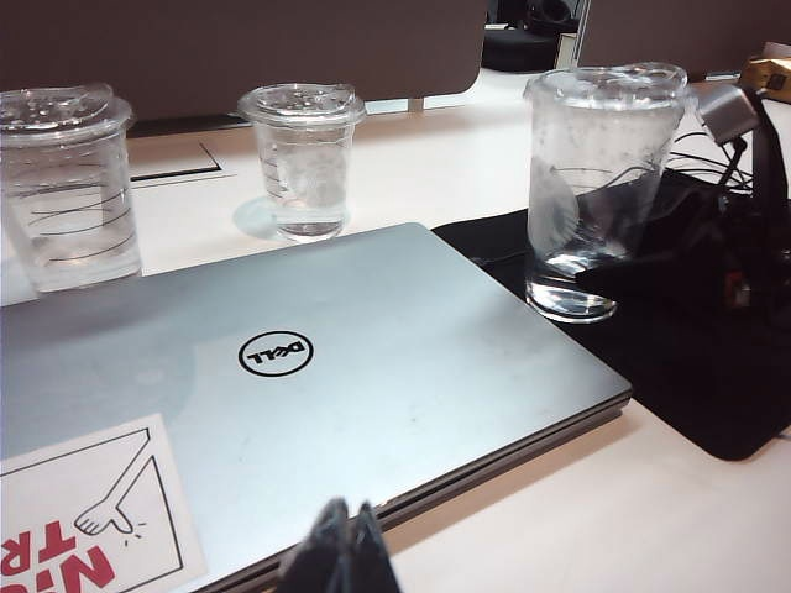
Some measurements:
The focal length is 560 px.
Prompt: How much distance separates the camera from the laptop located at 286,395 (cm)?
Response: 29.0 centimeters.

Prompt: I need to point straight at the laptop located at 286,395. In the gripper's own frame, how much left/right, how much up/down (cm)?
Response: 5.4 centimeters to the left, then 10.6 centimeters down.

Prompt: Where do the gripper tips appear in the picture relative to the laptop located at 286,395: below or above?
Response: Below.

